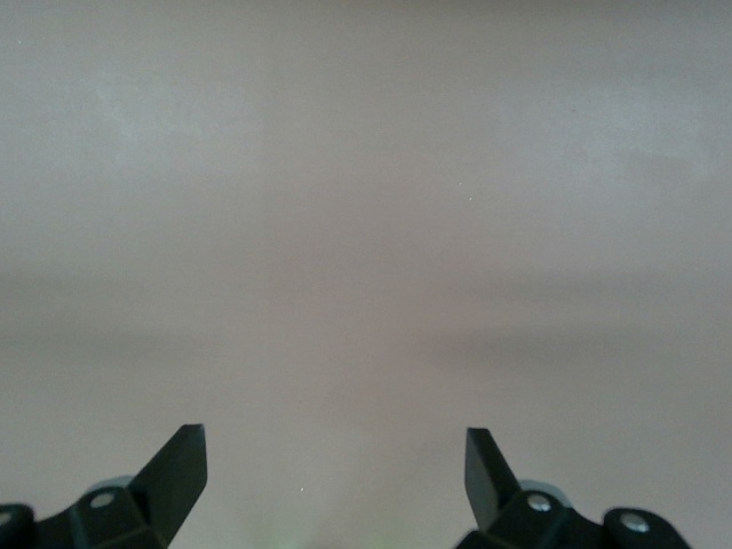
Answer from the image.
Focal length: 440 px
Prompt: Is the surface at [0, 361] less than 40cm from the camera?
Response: nope

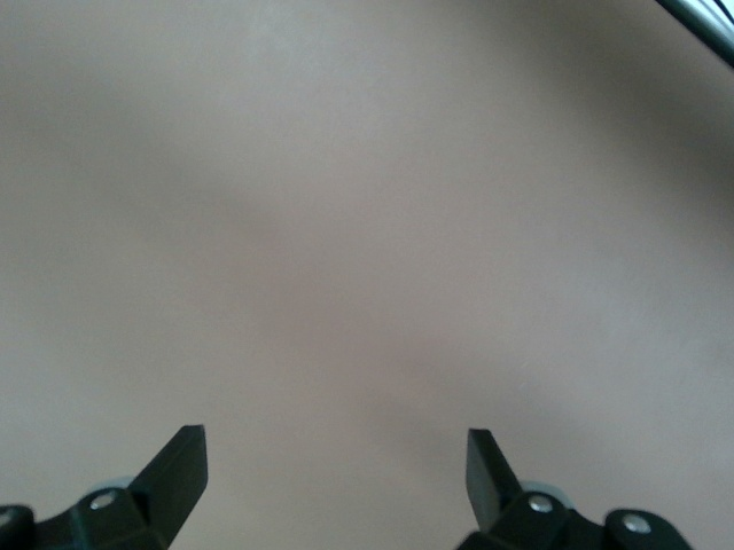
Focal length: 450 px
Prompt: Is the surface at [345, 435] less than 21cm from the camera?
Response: nope

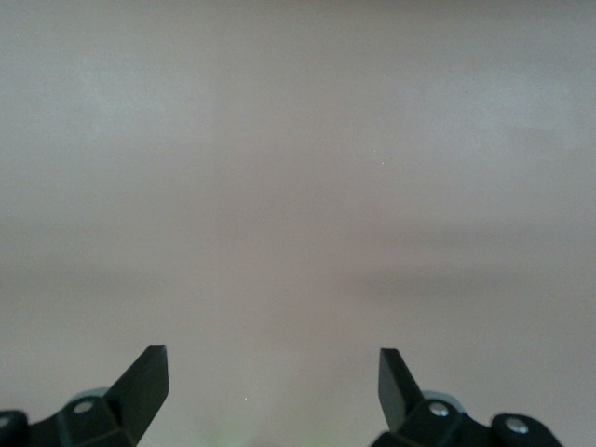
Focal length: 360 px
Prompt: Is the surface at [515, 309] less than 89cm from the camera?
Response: yep

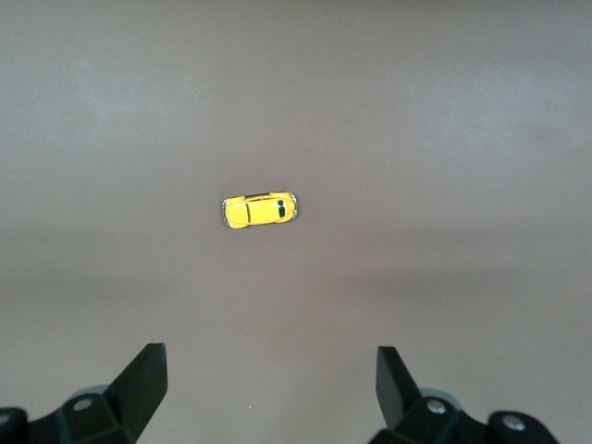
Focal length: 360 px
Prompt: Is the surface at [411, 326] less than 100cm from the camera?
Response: yep

